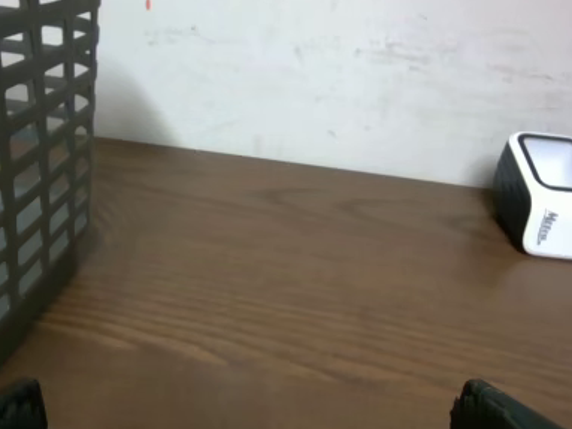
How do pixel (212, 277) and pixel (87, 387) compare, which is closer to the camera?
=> In the comparison between pixel (212, 277) and pixel (87, 387), the closer to the camera is pixel (87, 387).
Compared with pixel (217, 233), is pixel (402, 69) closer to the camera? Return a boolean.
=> False
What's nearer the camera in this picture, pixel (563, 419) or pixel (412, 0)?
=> Measured from the camera, the closer of pixel (563, 419) and pixel (412, 0) is pixel (563, 419).
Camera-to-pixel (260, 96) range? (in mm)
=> The estimated depth of pixel (260, 96) from the camera is 588 mm.
